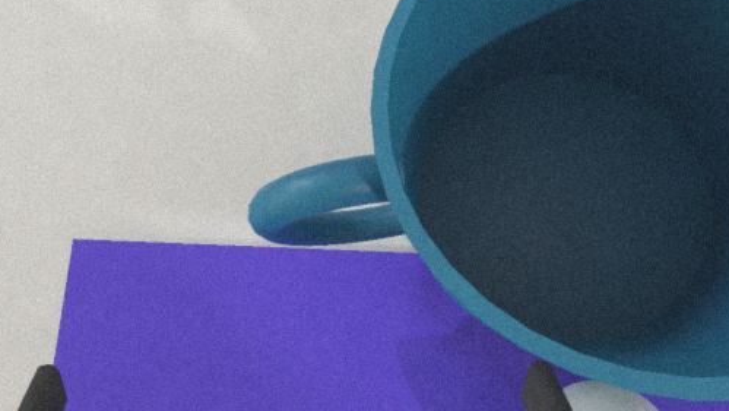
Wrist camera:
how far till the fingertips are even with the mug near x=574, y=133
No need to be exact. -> Roughly 7cm.
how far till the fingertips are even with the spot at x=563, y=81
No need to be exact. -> Roughly 9cm.
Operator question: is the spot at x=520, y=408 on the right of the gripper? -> Yes
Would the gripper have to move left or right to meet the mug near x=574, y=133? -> Looks like right.
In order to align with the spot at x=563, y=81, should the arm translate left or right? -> My answer: right.
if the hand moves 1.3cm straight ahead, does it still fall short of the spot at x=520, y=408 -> Yes
